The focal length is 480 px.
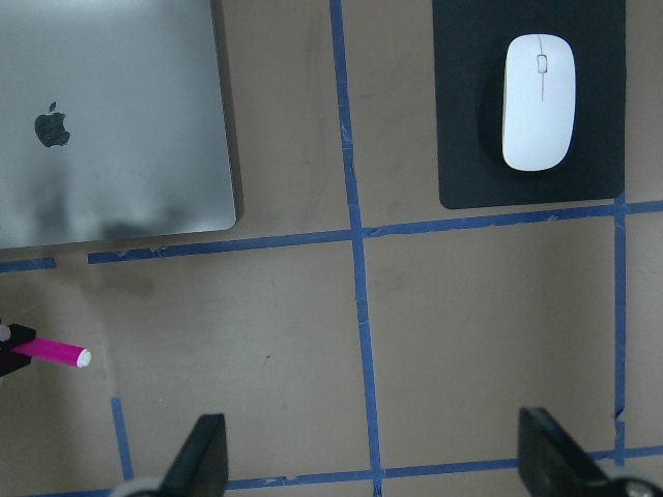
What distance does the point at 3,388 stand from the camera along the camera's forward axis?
0.47 meters

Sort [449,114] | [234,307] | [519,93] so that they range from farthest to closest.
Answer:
[234,307] → [449,114] → [519,93]

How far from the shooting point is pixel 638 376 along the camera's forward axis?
457 mm

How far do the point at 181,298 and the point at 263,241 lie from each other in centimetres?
9.5

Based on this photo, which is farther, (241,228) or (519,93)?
(241,228)

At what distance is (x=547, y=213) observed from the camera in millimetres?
434

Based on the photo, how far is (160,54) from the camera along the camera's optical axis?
412mm

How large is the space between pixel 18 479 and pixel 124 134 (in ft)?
1.20

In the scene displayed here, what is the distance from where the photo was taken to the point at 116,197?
43.0cm

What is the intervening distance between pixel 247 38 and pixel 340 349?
0.29 metres

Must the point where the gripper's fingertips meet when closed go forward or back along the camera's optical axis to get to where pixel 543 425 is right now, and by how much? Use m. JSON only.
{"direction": "back", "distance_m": 0.029}

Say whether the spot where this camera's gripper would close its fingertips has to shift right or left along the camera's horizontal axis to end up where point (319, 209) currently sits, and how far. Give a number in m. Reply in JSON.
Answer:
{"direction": "left", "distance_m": 0.025}

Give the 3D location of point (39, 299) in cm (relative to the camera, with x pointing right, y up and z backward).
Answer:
(-27.7, -4.8, -45.4)

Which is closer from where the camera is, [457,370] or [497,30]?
[497,30]

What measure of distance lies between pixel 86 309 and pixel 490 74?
425 mm

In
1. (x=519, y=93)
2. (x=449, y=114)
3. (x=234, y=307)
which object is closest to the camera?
(x=519, y=93)

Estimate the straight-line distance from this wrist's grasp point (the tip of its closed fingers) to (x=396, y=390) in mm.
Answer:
316

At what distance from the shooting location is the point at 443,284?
44.6cm

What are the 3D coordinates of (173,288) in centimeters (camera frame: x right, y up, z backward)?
(-14.9, -3.7, -45.0)

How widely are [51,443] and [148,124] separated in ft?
1.08

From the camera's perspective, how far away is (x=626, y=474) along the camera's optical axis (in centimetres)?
47.2

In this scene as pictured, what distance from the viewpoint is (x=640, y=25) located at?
1.341 feet

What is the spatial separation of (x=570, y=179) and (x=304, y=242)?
245mm

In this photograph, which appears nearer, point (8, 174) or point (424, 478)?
point (8, 174)

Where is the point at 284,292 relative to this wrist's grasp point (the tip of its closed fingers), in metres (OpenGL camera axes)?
(-0.058, 0.017, -0.289)

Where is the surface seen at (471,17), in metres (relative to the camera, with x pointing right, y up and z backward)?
(0.118, 0.197, -0.409)

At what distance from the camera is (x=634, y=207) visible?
433mm
